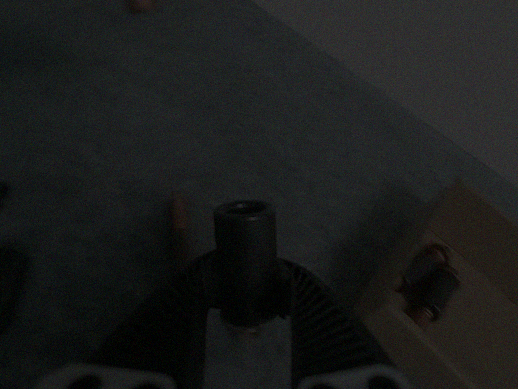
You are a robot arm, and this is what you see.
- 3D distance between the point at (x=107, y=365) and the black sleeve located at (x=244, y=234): 5 centimeters
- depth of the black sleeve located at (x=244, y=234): 11 centimeters
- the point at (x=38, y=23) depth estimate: 27 centimeters
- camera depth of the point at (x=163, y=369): 8 centimeters
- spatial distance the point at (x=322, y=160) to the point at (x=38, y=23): 24 centimeters
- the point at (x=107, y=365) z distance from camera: 7 centimeters
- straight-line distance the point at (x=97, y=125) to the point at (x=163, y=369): 20 centimeters
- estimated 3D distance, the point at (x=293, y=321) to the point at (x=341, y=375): 2 centimeters
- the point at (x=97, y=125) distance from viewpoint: 24 centimeters
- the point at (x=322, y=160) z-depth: 31 centimeters
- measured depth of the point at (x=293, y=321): 10 centimeters
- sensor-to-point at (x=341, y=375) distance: 7 centimeters
